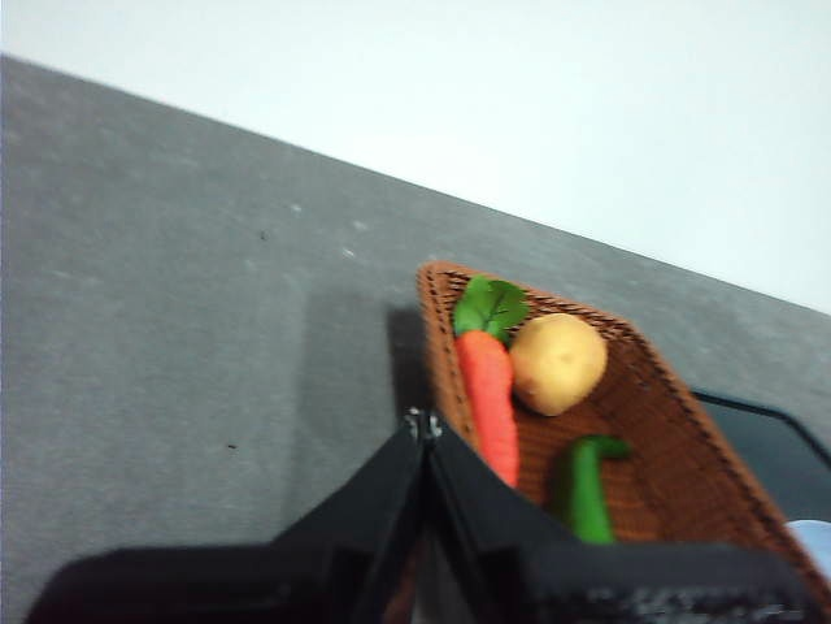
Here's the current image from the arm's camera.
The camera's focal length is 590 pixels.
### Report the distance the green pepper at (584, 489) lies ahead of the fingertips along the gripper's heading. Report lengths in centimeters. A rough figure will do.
14 centimeters

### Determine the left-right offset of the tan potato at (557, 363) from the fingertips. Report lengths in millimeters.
Right by 84 millimeters

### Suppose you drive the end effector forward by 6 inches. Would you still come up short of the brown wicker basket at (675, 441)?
Yes

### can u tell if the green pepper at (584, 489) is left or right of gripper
Right

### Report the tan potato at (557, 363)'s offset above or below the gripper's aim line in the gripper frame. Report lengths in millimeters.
Down by 89 millimeters

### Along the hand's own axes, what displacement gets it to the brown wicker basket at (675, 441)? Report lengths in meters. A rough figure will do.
Right by 0.16 meters; down by 0.14 meters; forward by 0.21 meters

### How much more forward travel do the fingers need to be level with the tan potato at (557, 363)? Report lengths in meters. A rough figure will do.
0.22 meters

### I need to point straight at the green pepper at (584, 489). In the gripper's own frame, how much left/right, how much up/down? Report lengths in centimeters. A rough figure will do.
Right by 8 centimeters; down by 12 centimeters

